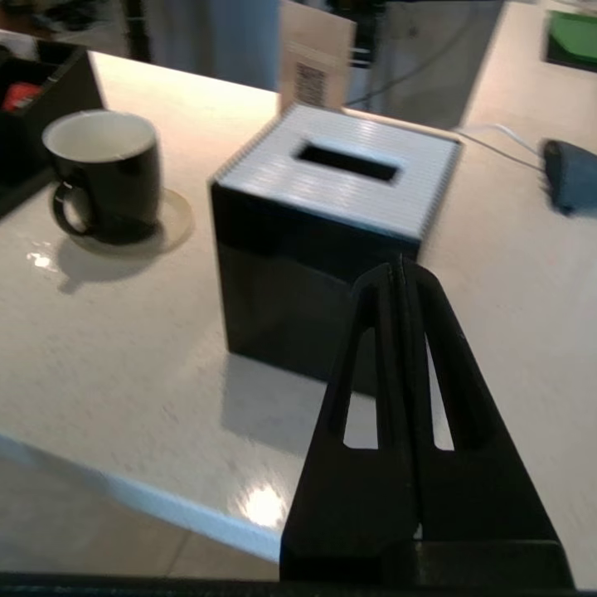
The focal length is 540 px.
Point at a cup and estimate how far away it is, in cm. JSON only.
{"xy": [106, 173], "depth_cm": 43.3}
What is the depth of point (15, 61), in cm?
56.4
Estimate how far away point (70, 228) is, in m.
0.453
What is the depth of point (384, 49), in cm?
164.7
